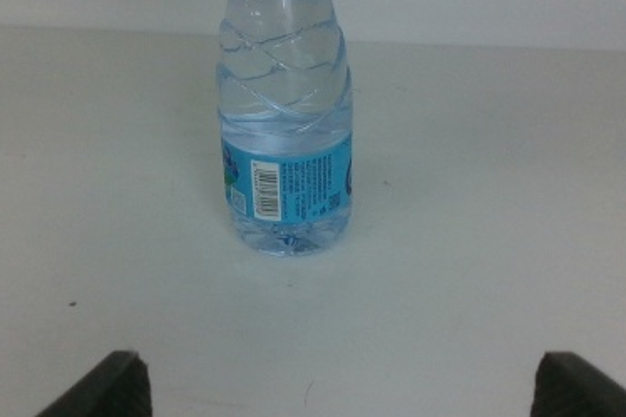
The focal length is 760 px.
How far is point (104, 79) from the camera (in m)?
0.585
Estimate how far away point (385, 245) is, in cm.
40.6
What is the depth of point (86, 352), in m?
0.342
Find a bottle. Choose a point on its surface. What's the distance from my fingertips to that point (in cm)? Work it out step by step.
Where the fingertips would meet: pixel (344, 402), depth ≈ 11.9 cm
Bottle: pixel (282, 66), depth ≈ 33.2 cm
Ahead = object depth − fingertip depth = 33.2 − 11.9 = 21.3 cm
Right of the fingertips ≈ -1.5 cm
Down from the fingertips ≈ -9.1 cm
Total distance = √(ahead² + right² + down²) = √(21.3² + (-1.5)² + (-9.1)²) = 23.2 cm
